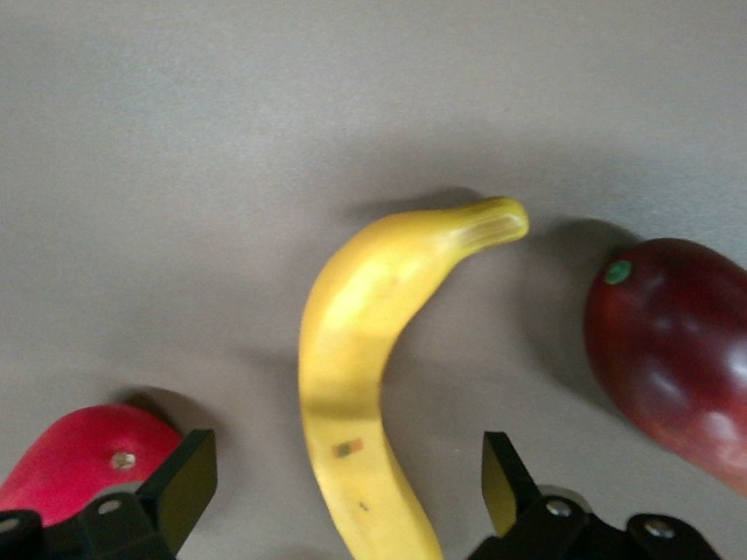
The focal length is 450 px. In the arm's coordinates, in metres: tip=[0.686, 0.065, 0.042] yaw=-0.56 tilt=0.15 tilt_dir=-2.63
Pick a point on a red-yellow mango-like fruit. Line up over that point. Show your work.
Red-yellow mango-like fruit: at (677, 350)
Where the gripper would land: (351, 442)
Error right in the picture ≈ 0.105 m
Error up in the picture ≈ 0.045 m
Picture right, in the arm's axes = (cos(yaw), sin(yaw)) = (cos(-0.56), sin(-0.56)) = (0.847, -0.531)
Picture up, in the arm's axes = (-sin(yaw), cos(yaw)) = (0.531, 0.847)
Move = error right × picture right + error up × picture up = 0.105 × (0.847, -0.531) + 0.045 × (0.531, 0.847) = (0.113, -0.018) m
Goal = tip + move = (0.686, 0.065) + (0.113, -0.018) = (0.799, 0.047) m
Length of the move = √(0.113² + (-0.018)²) = 0.114 m
Lined up to begin with (within 0.02 m)? 0.114 ≥ 0.02, so no
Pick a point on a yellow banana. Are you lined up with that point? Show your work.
Yellow banana: at (356, 373)
Where the gripper would land: (351, 442)
Error right in the picture ≈ 0.003 m
Error up in the picture ≈ 0.028 m
Picture right, in the arm's axes = (cos(yaw), sin(yaw)) = (cos(-0.56), sin(-0.56)) = (0.847, -0.531)
Picture up, in the arm's axes = (-sin(yaw), cos(yaw)) = (0.531, 0.847)
Move = error right × picture right + error up × picture up = 0.003 × (0.847, -0.531) + 0.028 × (0.531, 0.847) = (0.017, 0.022) m
Goal = tip + move = (0.686, 0.065) + (0.017, 0.022) = (0.703, 0.087) m
Length of the move = √(0.017² + 0.022²) = 0.028 m
Lined up (within 0.02 m)? 0.028 ≥ 0.02, so no
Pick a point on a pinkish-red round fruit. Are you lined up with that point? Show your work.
Pinkish-red round fruit: at (70, 461)
Where the gripper would land: (351, 442)
Error right in the picture ≈ -0.104 m
Error up in the picture ≈ -0.003 m
Picture right, in the arm's axes = (cos(yaw), sin(yaw)) = (cos(-0.56), sin(-0.56)) = (0.847, -0.531)
Picture up, in the arm's axes = (-sin(yaw), cos(yaw)) = (0.531, 0.847)
Move = error right × picture right + error up × picture up = -0.104 × (0.847, -0.531) + (-0.003) × (0.531, 0.847) = (-0.090, 0.053) m
Goal = tip + move = (0.686, 0.065) + (-0.090, 0.053) = (0.596, 0.118) m
Length of the move = √((-0.090)² + 0.053²) = 0.104 m
Lined up (within 0.02 m)? 0.104 ≥ 0.02, so no
